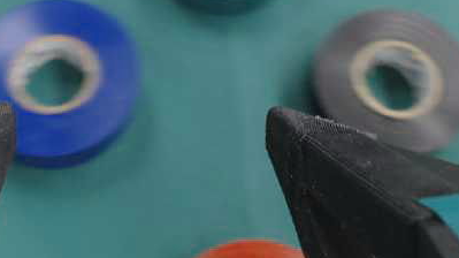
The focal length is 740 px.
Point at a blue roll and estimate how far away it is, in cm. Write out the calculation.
Pixel: (60, 136)
Edges: (0, 20), (114, 139)
Span in the image = sqrt((114 - 0)^2 + (139 - 20)^2) = 165 px
Real span: about 7.4 cm
Depth = focal length * real span / span in the image = 740 * 7.4 / 165 = 33.2 cm
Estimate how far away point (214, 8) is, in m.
0.349
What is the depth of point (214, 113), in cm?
33.5
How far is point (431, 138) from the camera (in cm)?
31.1
